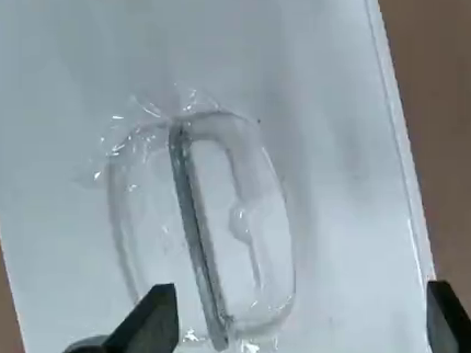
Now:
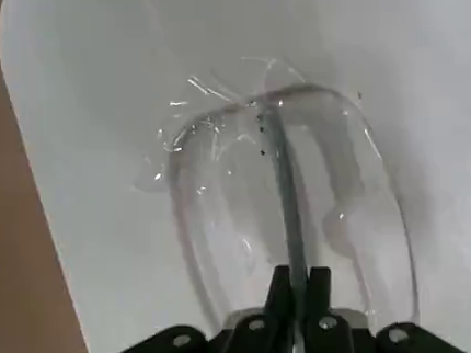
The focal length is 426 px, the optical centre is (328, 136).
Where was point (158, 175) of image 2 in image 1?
[97, 173]
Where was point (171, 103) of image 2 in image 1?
[113, 117]
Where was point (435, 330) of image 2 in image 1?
[307, 300]
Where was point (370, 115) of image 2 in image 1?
[267, 136]
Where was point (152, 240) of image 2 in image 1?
[87, 226]
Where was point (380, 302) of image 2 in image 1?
[268, 277]
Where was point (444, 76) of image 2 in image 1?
[321, 111]
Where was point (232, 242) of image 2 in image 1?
[154, 229]
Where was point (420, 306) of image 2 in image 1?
[296, 282]
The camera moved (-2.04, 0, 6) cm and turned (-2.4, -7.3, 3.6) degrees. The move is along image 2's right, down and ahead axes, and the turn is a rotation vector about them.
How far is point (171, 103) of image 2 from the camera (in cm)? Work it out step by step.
In image 1: (113, 117)
Lens distortion: small
Corrected for the turn = (113, 117) rotated by (2.4, 7.3, -3.6) degrees = (176, 112)
Parallax in y = 112 - 103 = 9 px, too small to triangulate
Estimated depth ≈ 18.1 cm
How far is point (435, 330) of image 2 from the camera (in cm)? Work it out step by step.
In image 1: (307, 300)
Lens distortion: small
Corrected for the turn = (307, 300) rotated by (2.4, 7.3, -3.6) degrees = (371, 280)
Parallax in x = 371 - 435 = -64 px
Pixels from centre = 371 - 328 = 43 px
Depth = (focal length * move right - pixels from centre * move ahead) / parallax = (426 * (-2.04) - 43 * 6) / (-64) = (-869.04 - 258) / (-64) = -1127.04 / (-64) = 17.6 cm
